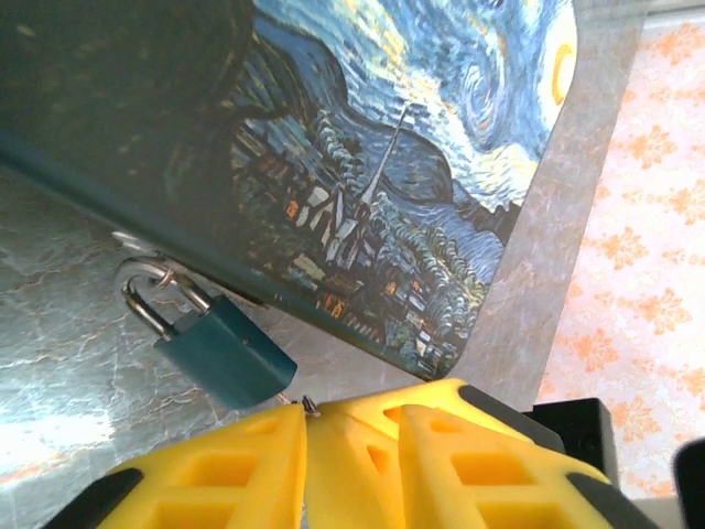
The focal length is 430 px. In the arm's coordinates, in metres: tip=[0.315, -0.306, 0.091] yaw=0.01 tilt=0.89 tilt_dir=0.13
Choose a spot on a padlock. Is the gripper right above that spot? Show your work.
Padlock: at (238, 364)
Where the gripper would land: (350, 424)
Gap right in the picture ≈ -0.011 m
Gap up in the picture ≈ 0.011 m
Picture right, in the arm's axes = (cos(yaw), sin(yaw)) = (cos(0.01), sin(0.01)) = (1.000, 0.010)
Picture up, in the arm's axes = (-sin(yaw), cos(yaw)) = (-0.010, 1.000)
Move = gap right × picture right + gap up × picture up = -0.011 × (1.000, 0.010) + 0.011 × (-0.010, 1.000) = (-0.011, 0.011) m
Target = tip + move = (0.315, -0.306) + (-0.011, 0.011) = (0.304, -0.295) m
Length of the move = √((-0.011)² + 0.011²) = 0.016 m
Lined up (within 0.02 m)? 0.016 < 0.02, so yes
